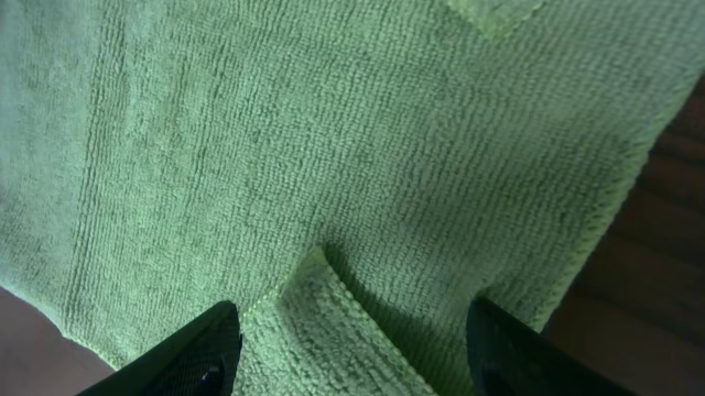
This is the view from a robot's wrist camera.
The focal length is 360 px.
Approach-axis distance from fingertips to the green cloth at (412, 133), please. 2.2 centimeters
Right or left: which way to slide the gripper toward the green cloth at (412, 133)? right
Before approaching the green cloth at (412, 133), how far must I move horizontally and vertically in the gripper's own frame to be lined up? right: 1.7 centimeters / up: 4.7 centimeters
